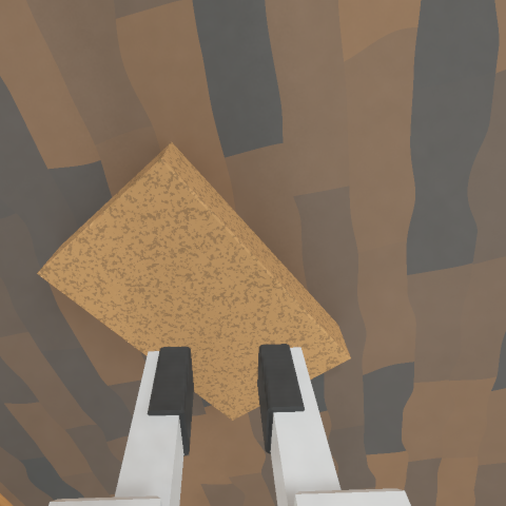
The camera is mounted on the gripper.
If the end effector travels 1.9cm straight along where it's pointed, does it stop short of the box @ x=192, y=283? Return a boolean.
True

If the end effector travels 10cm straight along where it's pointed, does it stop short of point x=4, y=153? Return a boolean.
False

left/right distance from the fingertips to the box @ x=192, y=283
Left: 14mm.

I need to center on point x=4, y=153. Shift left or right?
Left.

